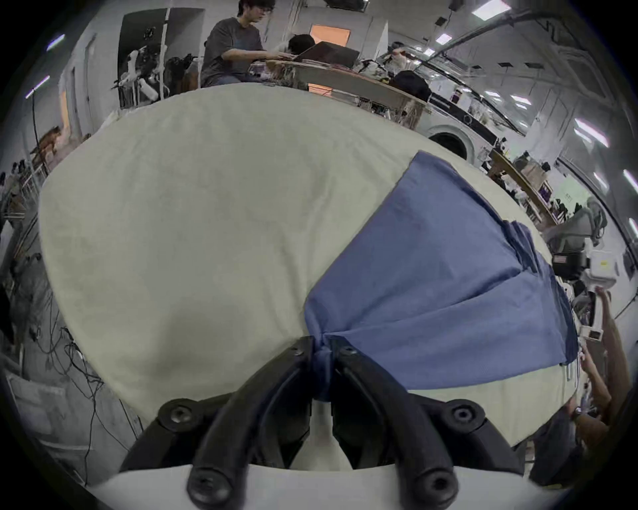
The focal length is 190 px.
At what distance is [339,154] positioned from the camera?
23.9cm

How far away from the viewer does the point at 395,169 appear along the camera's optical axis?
26.3 cm

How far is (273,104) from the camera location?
36.8 centimetres

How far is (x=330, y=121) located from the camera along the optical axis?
0.348 m

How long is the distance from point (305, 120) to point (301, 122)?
0.072 feet

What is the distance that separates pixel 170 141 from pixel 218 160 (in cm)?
12.1

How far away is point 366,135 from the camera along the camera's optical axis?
343 millimetres

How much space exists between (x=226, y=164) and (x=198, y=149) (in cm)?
6.6

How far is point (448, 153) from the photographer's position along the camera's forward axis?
63.4 centimetres

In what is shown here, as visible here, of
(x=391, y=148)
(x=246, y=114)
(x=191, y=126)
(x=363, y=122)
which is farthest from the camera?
(x=363, y=122)

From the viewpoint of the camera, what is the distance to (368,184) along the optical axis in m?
0.209

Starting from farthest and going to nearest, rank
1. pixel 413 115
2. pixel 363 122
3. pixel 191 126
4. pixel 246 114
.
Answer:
pixel 413 115
pixel 363 122
pixel 246 114
pixel 191 126

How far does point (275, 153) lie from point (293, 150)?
0.026m

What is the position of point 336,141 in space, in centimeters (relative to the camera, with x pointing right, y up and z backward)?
(2.8, 18.6, -27.2)

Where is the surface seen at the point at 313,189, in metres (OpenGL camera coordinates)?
(-0.006, 0.065, -0.178)

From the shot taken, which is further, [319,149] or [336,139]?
[336,139]

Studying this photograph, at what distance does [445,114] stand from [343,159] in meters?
1.238

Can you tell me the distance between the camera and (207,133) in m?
0.212

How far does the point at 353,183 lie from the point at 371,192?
0.077ft

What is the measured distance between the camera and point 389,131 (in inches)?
18.41

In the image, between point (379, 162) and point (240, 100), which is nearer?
point (379, 162)

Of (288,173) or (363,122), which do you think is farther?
(363,122)

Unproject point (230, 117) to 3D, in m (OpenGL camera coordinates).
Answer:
(-0.162, 0.252, -0.261)
